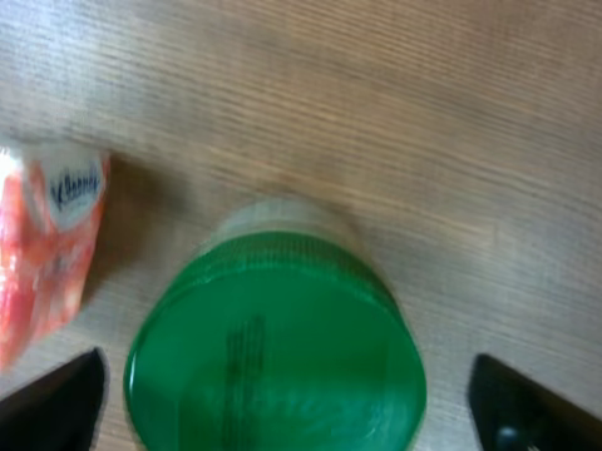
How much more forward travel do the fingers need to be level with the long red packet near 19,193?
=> 3.1 centimeters.
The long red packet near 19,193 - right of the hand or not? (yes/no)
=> No.
